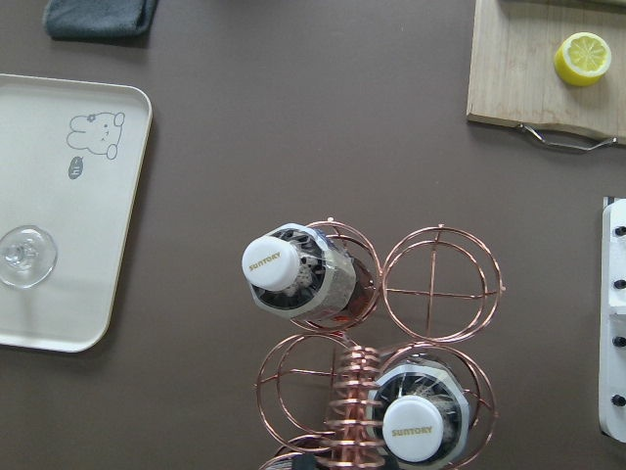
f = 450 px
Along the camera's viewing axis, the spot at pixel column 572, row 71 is 0.524m out.
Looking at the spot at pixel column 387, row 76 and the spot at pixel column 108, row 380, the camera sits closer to the spot at pixel column 108, row 380.
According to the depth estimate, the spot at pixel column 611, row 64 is 0.549m from the camera.
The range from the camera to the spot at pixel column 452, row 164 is 0.533m.
